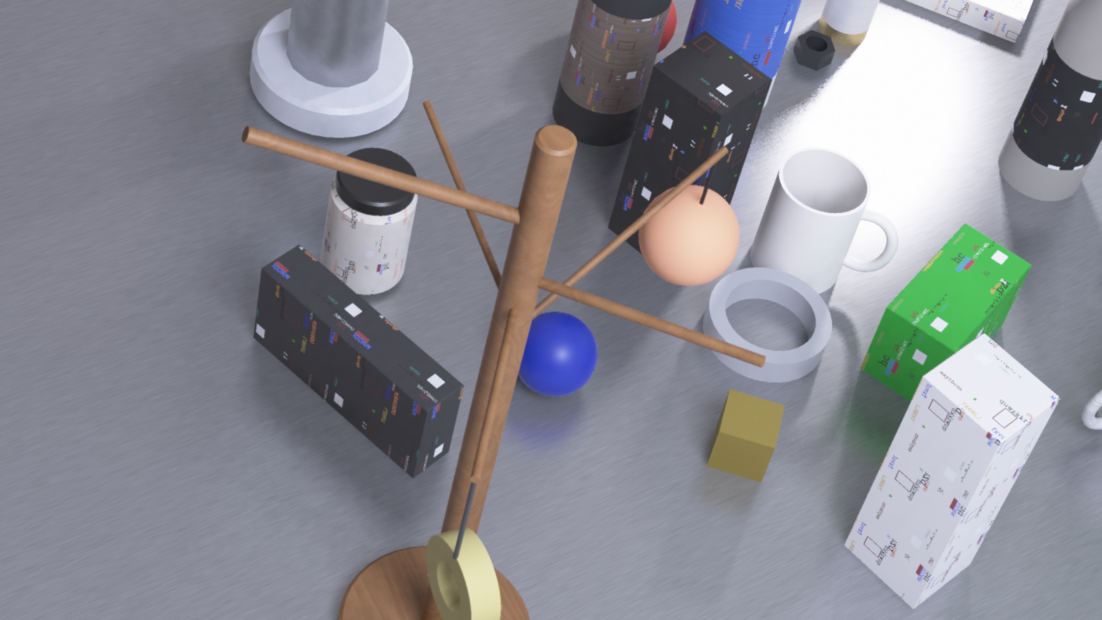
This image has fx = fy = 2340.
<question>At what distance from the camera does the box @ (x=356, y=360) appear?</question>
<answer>Roughly 5.7ft from the viewpoint.</answer>
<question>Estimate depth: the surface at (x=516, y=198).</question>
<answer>It's about 6.5ft away.</answer>
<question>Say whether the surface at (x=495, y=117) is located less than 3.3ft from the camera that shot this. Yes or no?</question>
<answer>No</answer>
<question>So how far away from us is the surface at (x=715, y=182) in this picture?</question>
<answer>Looks like 6.2ft.</answer>
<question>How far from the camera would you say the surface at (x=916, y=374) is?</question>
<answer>Roughly 6.2ft from the viewpoint.</answer>
